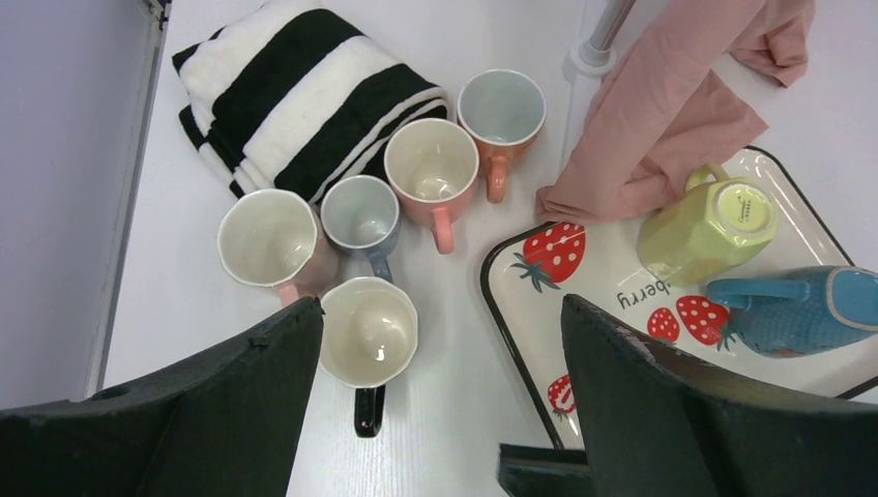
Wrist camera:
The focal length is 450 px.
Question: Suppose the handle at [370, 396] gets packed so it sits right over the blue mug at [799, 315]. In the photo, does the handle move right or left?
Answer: right

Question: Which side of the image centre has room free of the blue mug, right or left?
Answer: left

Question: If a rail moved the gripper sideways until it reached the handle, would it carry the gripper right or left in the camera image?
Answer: left

